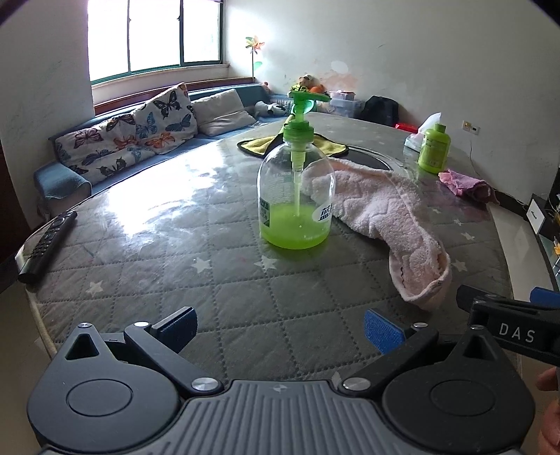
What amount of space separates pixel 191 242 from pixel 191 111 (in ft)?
6.421

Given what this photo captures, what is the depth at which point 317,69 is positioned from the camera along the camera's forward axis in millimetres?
2304

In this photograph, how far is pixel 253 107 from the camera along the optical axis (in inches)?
95.25

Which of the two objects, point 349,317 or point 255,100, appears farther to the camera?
point 255,100

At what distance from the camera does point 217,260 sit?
273 millimetres

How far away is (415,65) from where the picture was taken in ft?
5.764

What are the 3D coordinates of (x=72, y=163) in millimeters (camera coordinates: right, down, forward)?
(-1265, -504, 1135)

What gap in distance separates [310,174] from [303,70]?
284.8cm

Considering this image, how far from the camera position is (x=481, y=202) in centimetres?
43.0

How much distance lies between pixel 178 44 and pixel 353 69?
2.014 m

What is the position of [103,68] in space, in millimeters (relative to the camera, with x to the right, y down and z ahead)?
(-1745, -1740, 1627)

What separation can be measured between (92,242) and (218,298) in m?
0.219

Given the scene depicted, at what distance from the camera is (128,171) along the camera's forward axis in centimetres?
130.2

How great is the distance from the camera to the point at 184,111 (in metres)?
1.746

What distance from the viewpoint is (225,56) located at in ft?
8.833

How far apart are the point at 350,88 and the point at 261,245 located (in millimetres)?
2648

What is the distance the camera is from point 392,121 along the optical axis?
6.839 feet

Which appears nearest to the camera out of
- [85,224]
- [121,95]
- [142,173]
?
[85,224]

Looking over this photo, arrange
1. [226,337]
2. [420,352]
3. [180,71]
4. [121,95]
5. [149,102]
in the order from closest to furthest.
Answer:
[420,352] → [226,337] → [149,102] → [121,95] → [180,71]

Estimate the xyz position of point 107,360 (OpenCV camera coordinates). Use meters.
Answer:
(-0.054, 0.035, 0.062)

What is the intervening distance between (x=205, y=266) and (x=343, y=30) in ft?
9.293

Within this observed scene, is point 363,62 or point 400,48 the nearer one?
point 400,48
